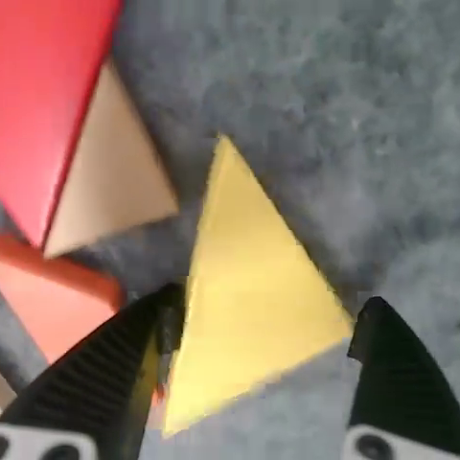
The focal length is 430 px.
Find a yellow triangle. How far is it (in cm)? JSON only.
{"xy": [252, 288], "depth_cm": 11.0}
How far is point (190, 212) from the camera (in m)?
0.107
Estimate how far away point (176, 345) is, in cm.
11.5
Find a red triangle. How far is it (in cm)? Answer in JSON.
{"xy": [4, 85], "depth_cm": 8.1}
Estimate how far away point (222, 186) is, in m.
0.097
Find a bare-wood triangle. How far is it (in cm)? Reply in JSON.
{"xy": [103, 177], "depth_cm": 9.2}
